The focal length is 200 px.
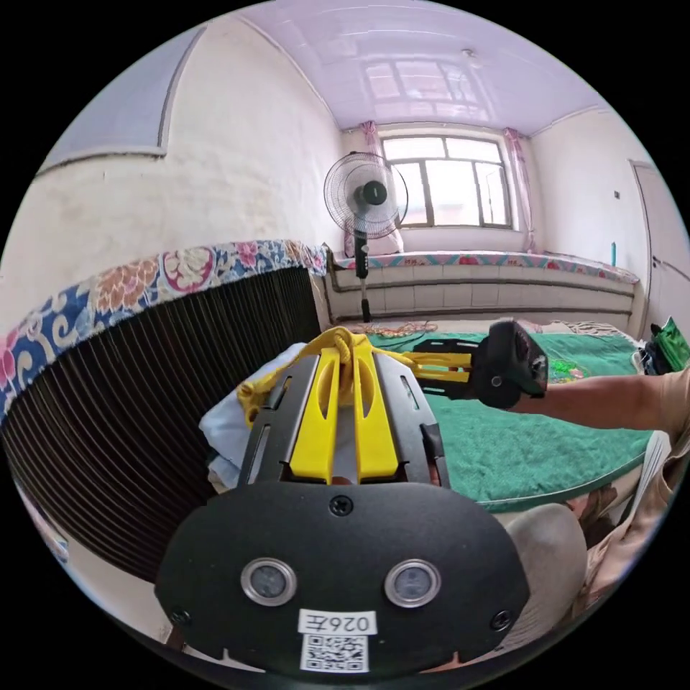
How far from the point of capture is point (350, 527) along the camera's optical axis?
0.041 metres

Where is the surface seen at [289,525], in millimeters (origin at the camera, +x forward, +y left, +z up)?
(40, 16, -47)

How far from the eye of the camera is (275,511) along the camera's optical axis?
4.3 centimetres

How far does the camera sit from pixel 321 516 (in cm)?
4.3

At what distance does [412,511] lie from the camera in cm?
4.4

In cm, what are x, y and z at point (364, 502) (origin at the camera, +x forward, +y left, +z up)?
(4.7, -0.4, -4.2)

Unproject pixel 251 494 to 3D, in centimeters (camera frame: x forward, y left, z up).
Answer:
(4.6, 2.8, -4.2)

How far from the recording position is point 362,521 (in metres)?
0.042

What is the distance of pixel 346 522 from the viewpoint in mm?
42

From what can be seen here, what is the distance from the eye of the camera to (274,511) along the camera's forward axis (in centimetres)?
4.3

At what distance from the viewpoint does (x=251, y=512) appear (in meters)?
0.042

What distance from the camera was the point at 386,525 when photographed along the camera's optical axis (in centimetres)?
4.1
